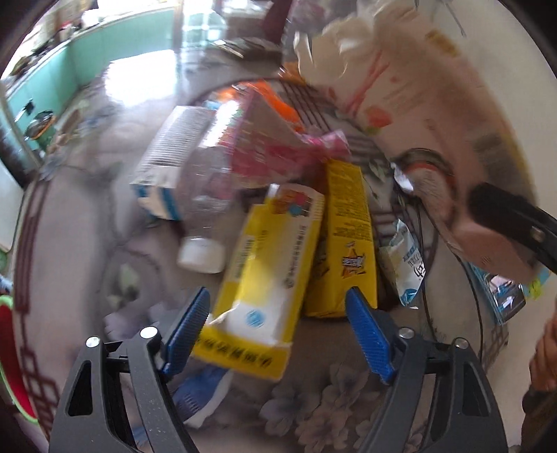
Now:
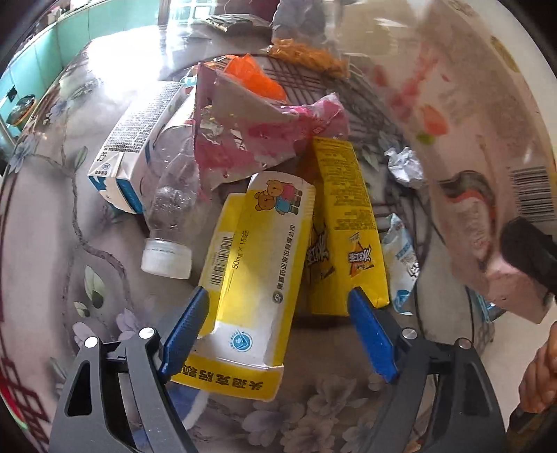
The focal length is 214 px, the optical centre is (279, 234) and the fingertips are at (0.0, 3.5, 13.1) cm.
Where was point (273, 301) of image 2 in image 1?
[285, 286]
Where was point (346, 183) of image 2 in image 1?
[349, 198]
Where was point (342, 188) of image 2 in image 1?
[344, 202]
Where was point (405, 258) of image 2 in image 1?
[411, 260]
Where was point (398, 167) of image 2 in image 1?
[401, 178]
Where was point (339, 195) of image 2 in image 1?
[341, 208]
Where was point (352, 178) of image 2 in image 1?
[354, 195]
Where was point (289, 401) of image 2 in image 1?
[305, 390]
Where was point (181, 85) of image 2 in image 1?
[207, 109]
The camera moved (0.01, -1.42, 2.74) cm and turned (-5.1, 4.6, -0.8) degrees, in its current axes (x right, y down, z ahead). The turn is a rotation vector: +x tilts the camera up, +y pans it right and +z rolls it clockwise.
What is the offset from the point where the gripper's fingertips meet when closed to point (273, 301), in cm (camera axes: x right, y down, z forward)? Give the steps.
Same point in image 1: (285, 286)
Lens distortion: small
Without the rotation = (285, 286) rotated by (5.1, -4.6, 0.8) degrees = (267, 266)
Shift in y = 266 - 301 = -35 px
Pixels from centre = 266 - 234 = 32 px
Depth = (focal length · move down - pixels from centre · move ahead) / shift = (214 · (-1.42) - 32 · 2.74) / (-35) = (-303.88 - 87.68) / (-35) = -391.56 / (-35) = 11.2 cm
Right of the camera = (x - centre x) · depth / focal length = (273 - 279) · 11.2 / 214 = -0.3 cm
Down from the camera = (y - centre y) · depth / focal length = (301 - 234) · 11.2 / 214 = 3.5 cm
From the fingertips = (right, down, depth) - fingertips = (-0.3, 3.5, 11.2) - (0.0, 3.5, 13.1) = (-0.3, 0.0, -1.9) cm
Between the fingers? yes
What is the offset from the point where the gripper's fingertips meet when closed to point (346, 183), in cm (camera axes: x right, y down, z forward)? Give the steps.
Same point in image 1: (349, 198)
Lens distortion: too large to triangulate
Depth by eye ≈ 14.3 cm
Right of the camera ≈ 4.8 cm
Down from the camera ≈ -3.6 cm
From the fingertips = (right, down, depth) - fingertips = (4.8, -3.6, 14.3) - (0.0, 3.5, 13.1) = (4.8, -7.1, 1.2) cm
Between the fingers? no
